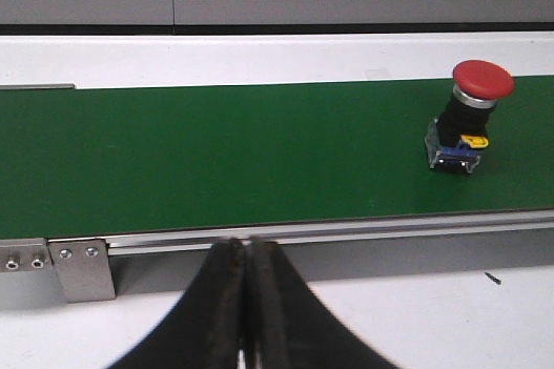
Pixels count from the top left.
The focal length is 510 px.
would the red button at pixel 481,80 be more than 0.87 inches across
Return a boolean. true
